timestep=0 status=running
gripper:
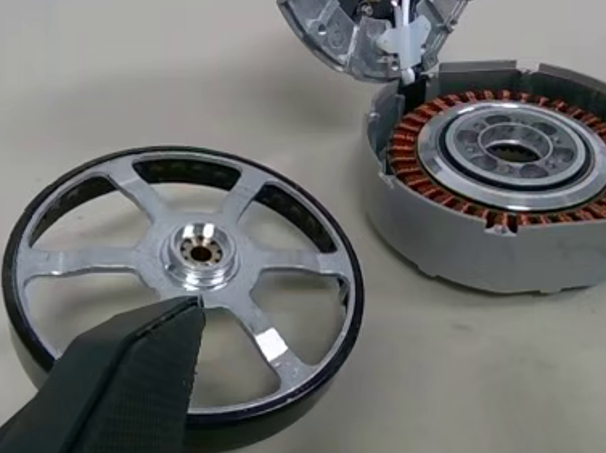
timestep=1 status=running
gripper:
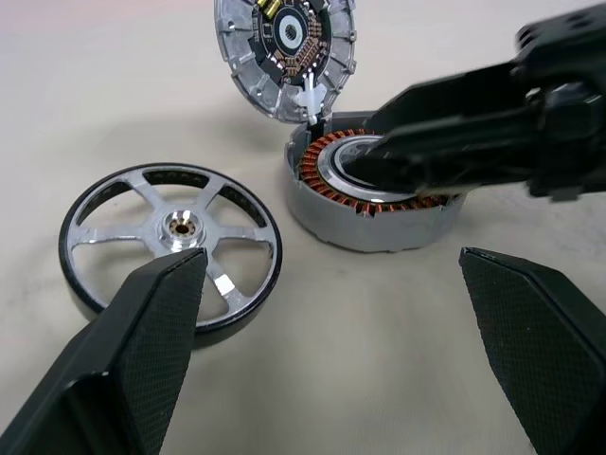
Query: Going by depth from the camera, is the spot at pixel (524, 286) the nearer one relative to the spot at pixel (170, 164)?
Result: Yep.
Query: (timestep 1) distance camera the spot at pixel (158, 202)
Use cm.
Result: 15.3
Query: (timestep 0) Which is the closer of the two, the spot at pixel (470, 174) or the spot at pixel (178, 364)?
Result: spot at pixel (178, 364)
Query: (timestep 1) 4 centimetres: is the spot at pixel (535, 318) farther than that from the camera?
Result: Yep.
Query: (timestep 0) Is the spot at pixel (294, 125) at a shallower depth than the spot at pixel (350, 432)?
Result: Nope.
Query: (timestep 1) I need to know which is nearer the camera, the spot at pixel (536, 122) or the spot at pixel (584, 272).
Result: spot at pixel (536, 122)
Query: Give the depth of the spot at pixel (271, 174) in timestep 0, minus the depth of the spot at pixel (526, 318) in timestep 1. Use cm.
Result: 11.0
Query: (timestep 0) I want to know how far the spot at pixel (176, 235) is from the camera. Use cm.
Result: 15.5
